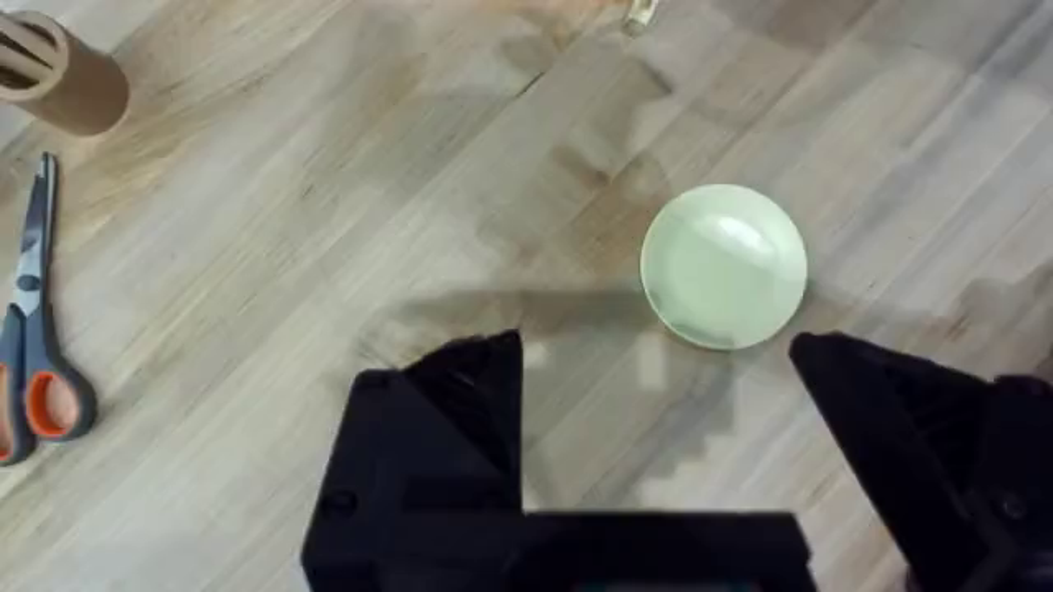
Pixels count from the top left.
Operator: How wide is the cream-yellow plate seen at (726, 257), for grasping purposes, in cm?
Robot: 11.5
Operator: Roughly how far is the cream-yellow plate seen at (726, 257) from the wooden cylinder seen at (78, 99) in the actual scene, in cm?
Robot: 44.2
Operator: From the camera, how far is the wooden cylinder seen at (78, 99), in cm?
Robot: 38.8
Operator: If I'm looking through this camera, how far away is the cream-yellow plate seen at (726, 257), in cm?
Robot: 41.6
